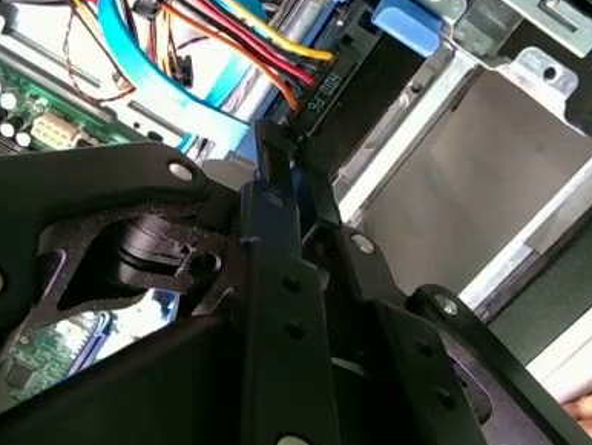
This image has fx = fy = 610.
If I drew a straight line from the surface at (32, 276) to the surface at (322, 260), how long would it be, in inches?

2.6 in

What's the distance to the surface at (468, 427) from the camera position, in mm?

86 mm

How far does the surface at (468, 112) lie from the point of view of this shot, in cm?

28.5 cm

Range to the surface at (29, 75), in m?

0.295 m

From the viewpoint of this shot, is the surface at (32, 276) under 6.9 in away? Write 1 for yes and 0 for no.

1

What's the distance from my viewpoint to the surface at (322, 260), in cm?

12.6 cm

